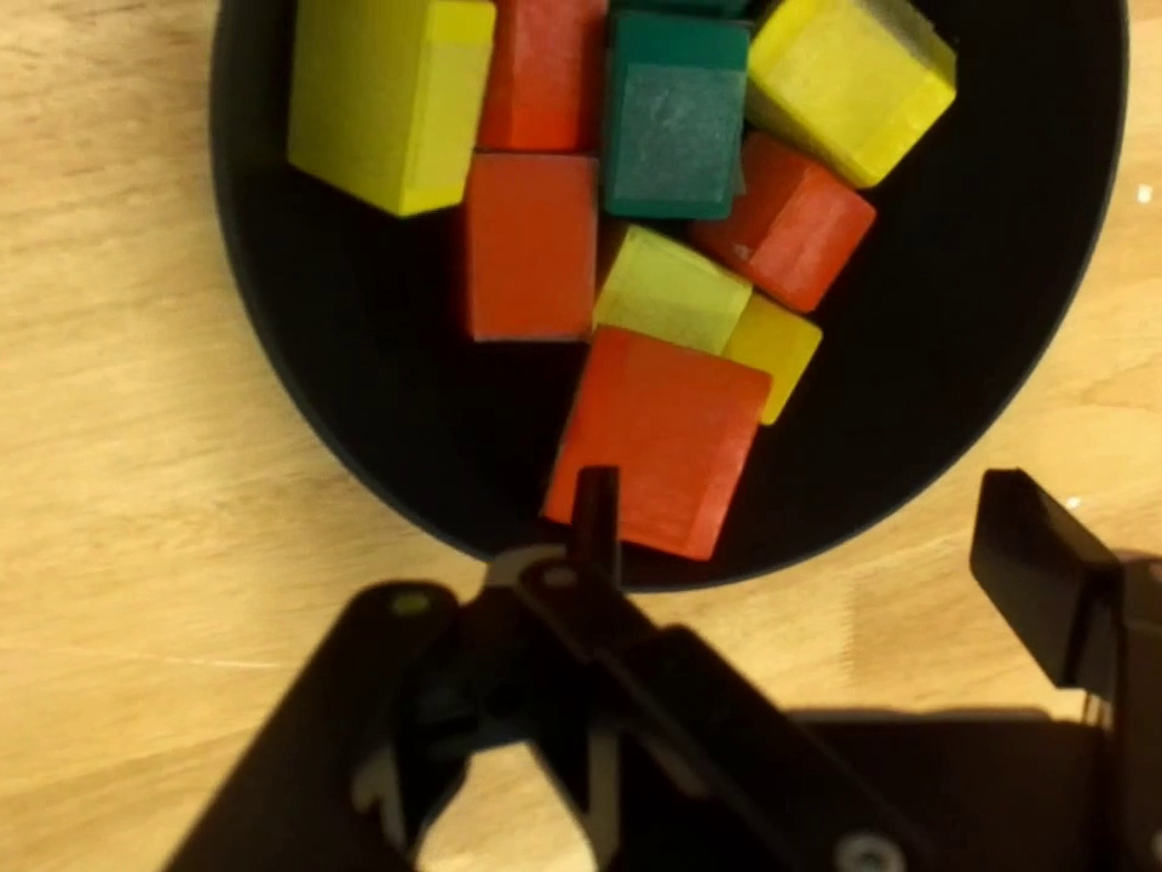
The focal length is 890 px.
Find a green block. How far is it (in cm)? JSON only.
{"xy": [674, 127], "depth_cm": 17.7}
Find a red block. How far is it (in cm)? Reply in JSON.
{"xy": [661, 437], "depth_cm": 19.6}
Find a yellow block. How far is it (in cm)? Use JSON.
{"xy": [856, 90], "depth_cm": 18.4}
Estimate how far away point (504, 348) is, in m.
0.22
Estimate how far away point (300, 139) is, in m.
0.16
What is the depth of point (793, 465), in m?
0.22
